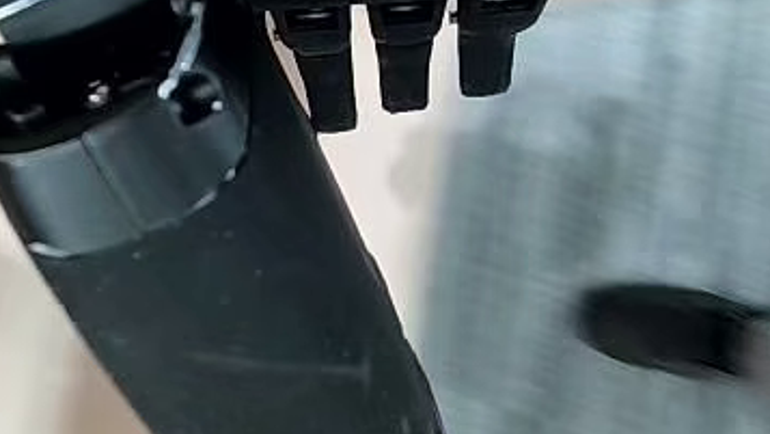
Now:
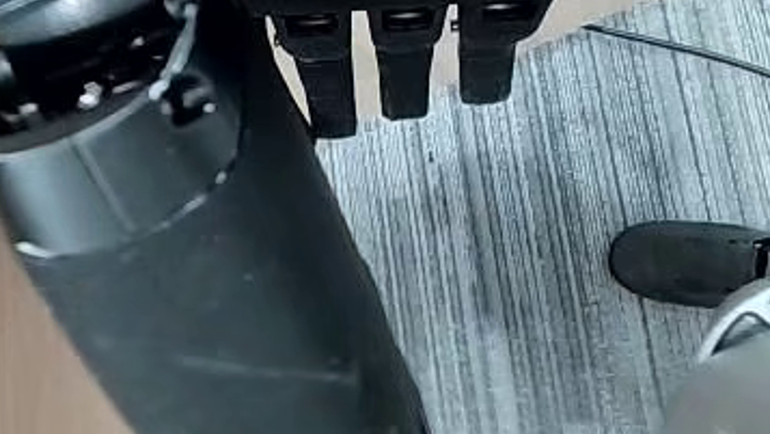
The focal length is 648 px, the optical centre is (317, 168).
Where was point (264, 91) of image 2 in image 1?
on the gripper
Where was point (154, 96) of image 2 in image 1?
moved
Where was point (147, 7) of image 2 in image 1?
on the gripper
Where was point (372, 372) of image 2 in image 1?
on the gripper
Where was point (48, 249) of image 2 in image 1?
on the gripper
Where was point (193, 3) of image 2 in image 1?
on the gripper
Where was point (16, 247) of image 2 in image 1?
on the gripper
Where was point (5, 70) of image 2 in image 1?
on the gripper
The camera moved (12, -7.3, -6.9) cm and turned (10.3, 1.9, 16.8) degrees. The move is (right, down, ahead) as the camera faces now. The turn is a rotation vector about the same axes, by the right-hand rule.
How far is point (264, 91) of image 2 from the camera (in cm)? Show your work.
Match in image 1: it moves with the camera, so can't triangulate
Estimated depth ≈ 7.2 cm
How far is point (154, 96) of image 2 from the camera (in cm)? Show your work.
Match in image 1: it moved, so can't triangulate
Estimated depth ≈ 6.2 cm
